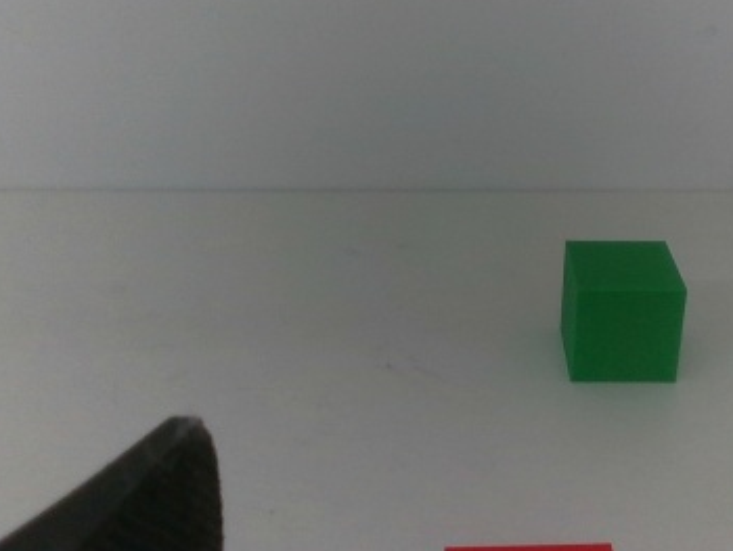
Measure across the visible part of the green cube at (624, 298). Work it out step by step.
Real size ≈ 6.8 cm
Edges: (624, 241), (624, 382)
Size in pixels = 382 - 241 = 141 px
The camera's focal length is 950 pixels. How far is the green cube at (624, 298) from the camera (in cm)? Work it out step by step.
Depth = focal length × real size / size in pixels = 950 × 6.8 / 141 = 45.8 cm
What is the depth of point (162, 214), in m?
0.583
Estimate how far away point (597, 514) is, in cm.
37.2
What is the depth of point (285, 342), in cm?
47.1
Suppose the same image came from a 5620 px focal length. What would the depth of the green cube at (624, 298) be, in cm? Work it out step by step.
Depth = focal length × real size / size in pixels = 5620 × 6.8 / 141 = 271.0 cm
